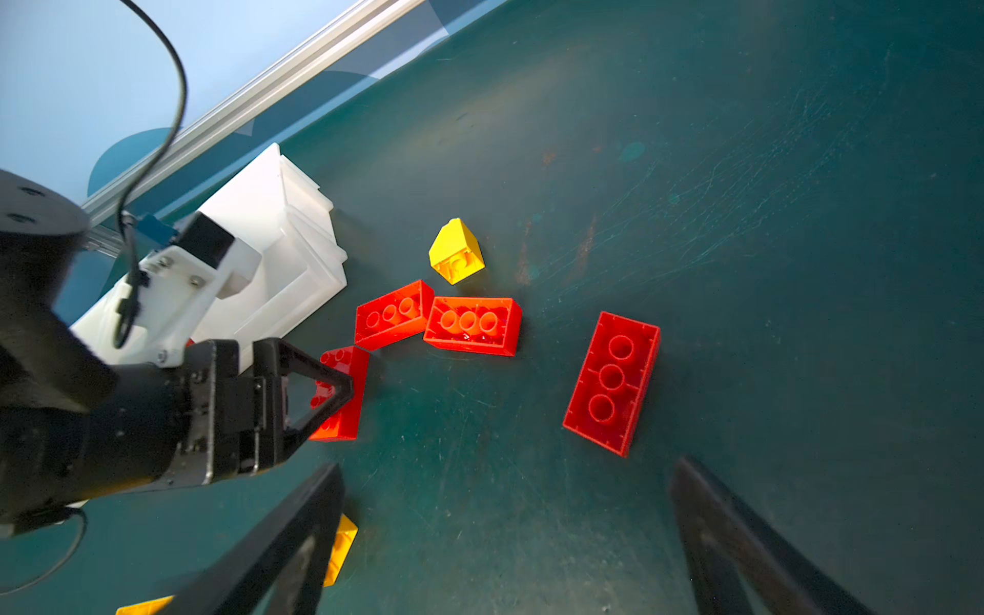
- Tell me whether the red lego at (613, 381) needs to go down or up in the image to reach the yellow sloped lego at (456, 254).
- up
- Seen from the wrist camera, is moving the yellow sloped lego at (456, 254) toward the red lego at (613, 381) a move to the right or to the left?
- right
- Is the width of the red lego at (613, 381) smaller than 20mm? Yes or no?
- no
